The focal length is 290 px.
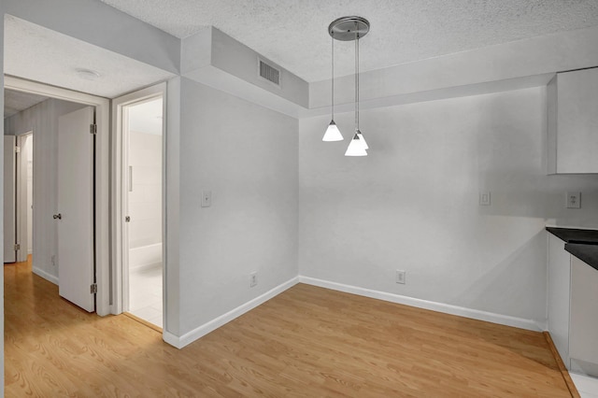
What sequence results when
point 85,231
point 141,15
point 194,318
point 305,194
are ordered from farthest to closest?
point 305,194 → point 85,231 → point 194,318 → point 141,15

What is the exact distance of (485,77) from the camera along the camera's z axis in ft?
8.09

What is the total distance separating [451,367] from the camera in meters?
2.09

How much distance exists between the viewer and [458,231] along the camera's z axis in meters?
2.91

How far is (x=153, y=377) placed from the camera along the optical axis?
198 centimetres

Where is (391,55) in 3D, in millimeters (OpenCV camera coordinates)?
(845, -1317, 2645)

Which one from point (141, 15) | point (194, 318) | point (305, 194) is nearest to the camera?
point (141, 15)

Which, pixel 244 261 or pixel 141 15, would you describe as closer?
pixel 141 15

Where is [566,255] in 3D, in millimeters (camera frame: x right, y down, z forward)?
(1935, 409, 2082)

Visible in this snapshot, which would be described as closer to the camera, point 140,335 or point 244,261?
point 140,335

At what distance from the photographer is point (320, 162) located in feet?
12.2

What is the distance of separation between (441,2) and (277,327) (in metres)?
2.85

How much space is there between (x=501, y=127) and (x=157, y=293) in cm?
414

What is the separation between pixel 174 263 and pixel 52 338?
124 centimetres

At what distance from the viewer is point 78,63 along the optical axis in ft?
6.67

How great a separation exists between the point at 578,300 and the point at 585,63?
1.74 m

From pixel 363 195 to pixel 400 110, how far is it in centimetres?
102

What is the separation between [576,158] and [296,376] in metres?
2.63

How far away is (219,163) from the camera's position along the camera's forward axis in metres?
2.69

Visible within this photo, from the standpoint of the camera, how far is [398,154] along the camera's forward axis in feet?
10.5

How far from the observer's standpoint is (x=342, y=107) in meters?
3.32

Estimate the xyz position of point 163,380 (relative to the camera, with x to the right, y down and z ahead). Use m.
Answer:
(-0.92, 1.23, 1.95)
